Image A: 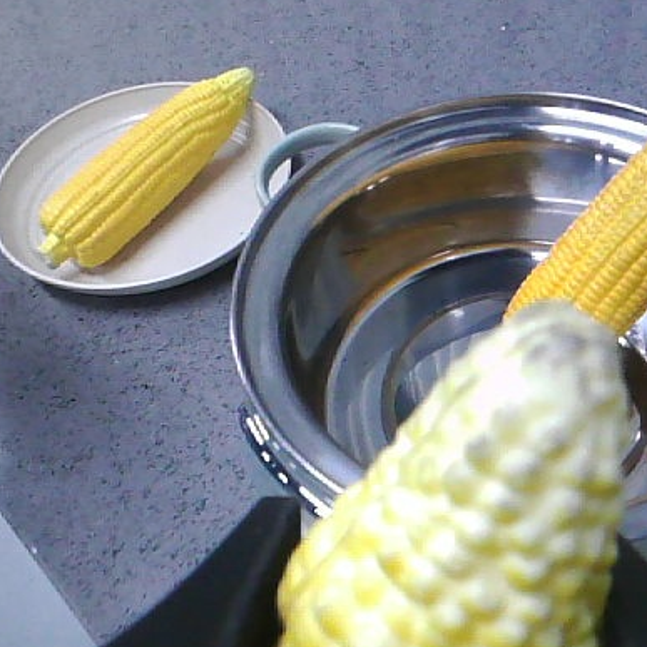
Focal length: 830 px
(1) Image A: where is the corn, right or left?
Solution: left
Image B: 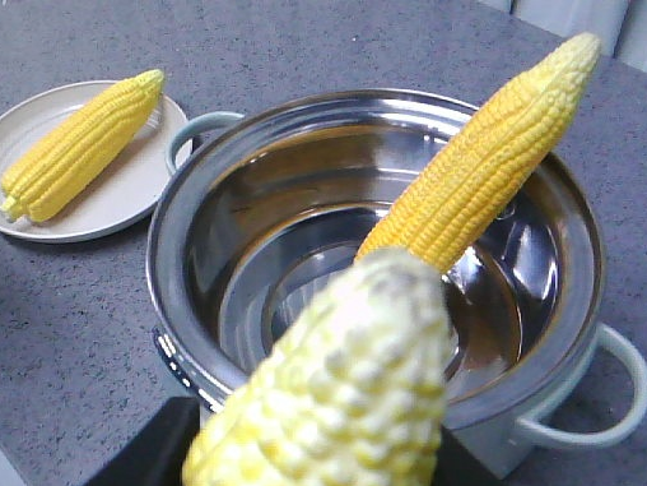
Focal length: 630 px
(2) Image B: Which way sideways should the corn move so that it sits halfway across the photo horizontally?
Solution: right
